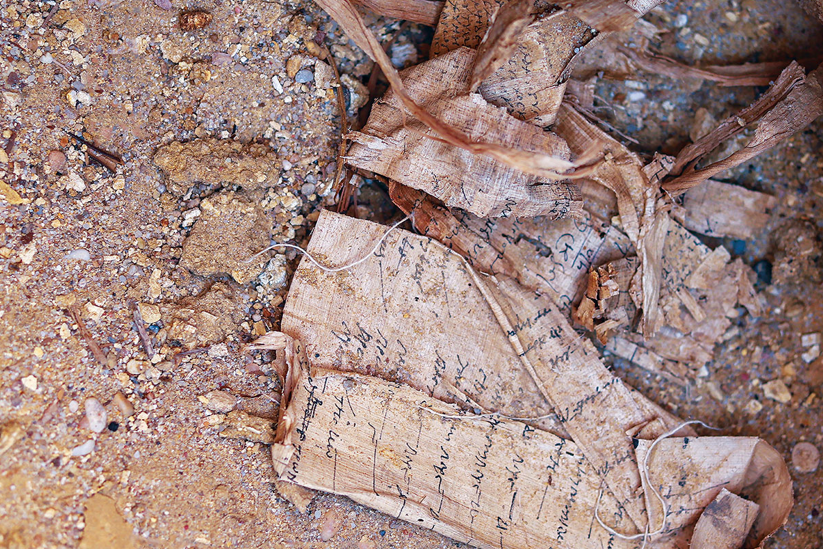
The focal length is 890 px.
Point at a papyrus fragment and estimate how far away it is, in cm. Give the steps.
Location: (522, 484)
Endpoints: (280, 431), (760, 541)
Apparent span = √((760 − 280)² + (541 − 431)²) = 492 px
Actual span ≈ 19.0 cm
Distance = focal length × actual span / apparent span = 890 × 19.0 / 492 = 34.4 cm
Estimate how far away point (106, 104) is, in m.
0.329
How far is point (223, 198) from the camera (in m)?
0.332
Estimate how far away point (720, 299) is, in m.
0.358
